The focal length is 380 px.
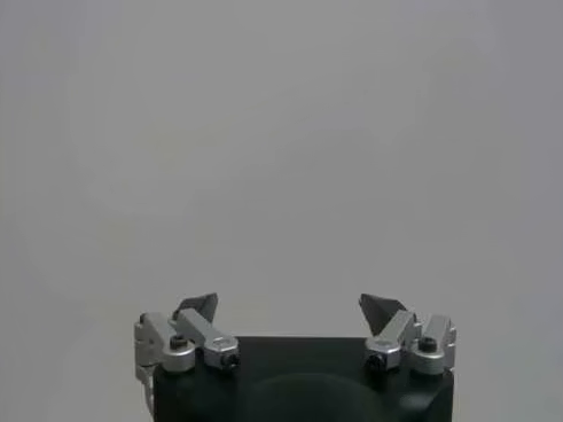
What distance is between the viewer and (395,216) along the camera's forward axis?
1.489ft

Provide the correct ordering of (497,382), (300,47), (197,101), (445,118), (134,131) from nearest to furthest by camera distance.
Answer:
1. (497,382)
2. (445,118)
3. (300,47)
4. (197,101)
5. (134,131)

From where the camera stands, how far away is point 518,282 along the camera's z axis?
393 mm

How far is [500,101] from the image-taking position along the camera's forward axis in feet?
1.371

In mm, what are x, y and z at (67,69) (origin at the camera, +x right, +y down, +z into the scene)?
(-438, -288, 750)

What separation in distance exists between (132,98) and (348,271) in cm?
49.2

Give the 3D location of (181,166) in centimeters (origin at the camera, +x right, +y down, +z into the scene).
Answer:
(-16.2, -7.1, 60.5)

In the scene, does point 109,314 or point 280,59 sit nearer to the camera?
point 280,59

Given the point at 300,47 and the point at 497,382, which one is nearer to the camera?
the point at 497,382

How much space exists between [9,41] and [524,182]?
103.3 centimetres

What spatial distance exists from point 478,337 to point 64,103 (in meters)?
0.816

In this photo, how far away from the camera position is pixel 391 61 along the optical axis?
0.474 metres

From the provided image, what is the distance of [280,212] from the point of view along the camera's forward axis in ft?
1.705

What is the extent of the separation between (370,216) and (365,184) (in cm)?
4.1

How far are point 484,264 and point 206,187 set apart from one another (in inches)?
15.23

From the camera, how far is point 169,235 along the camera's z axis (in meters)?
0.600

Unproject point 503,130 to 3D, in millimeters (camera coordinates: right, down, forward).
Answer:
(242, -88, 413)

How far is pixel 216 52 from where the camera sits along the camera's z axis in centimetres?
59.9

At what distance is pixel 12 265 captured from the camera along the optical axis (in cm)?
76.8

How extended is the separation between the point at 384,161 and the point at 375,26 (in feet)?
0.583

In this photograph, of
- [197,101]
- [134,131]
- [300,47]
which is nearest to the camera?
[300,47]

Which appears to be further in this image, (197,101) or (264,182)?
(197,101)

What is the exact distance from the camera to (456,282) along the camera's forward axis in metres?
0.418
